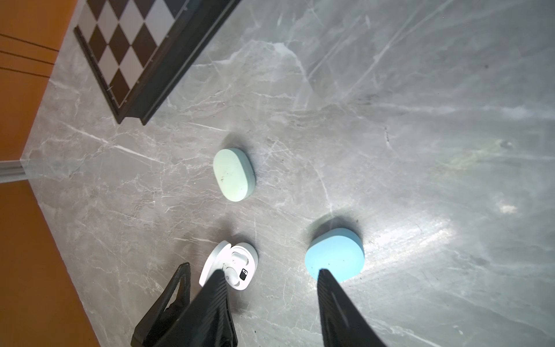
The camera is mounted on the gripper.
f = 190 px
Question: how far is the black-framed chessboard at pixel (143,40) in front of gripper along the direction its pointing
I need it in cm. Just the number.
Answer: 21.6

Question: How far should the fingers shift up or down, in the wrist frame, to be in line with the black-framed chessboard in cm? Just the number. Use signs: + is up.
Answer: 11.1

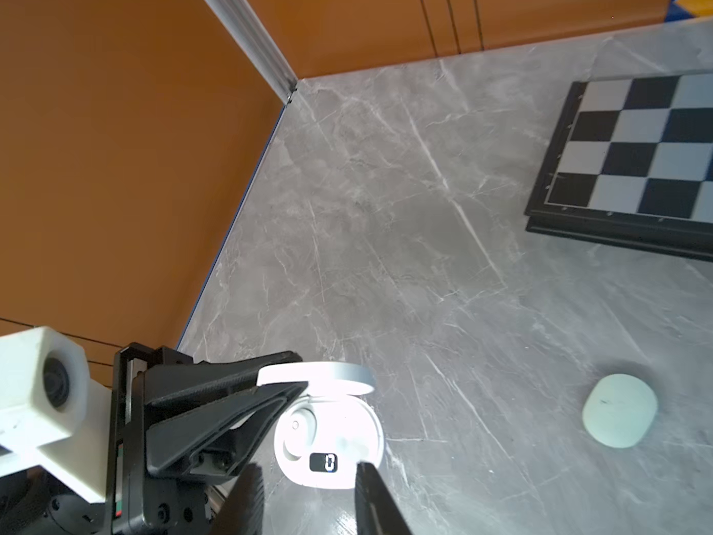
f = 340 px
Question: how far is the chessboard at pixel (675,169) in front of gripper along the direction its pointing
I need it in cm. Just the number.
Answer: 25.6

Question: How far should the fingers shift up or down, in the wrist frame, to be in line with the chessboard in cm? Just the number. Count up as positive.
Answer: 3.4

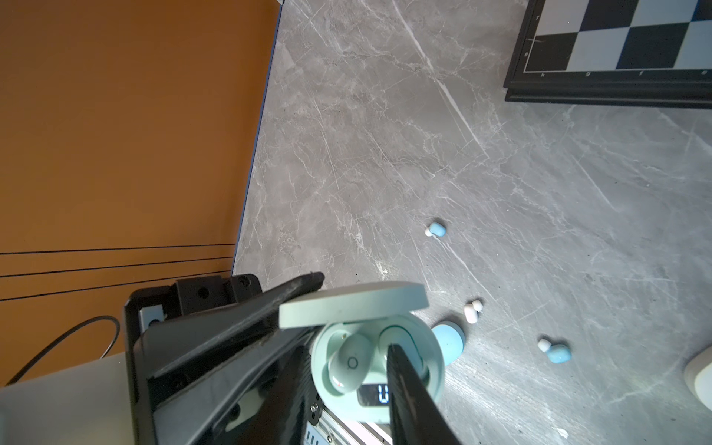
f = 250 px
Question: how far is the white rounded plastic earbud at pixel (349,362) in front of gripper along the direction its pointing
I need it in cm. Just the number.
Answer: 0.6

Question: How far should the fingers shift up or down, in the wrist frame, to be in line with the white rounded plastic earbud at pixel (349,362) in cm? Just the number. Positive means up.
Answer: -1.1

